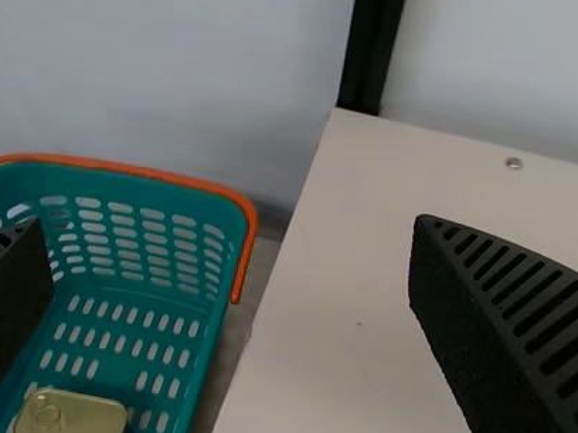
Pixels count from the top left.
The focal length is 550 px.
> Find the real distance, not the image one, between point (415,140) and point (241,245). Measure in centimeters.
18.9 centimeters
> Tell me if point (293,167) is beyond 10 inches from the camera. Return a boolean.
True
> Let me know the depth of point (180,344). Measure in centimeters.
60.9 centimeters
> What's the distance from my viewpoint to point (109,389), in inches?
22.5 inches
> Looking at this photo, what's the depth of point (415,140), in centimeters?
50.9 centimeters
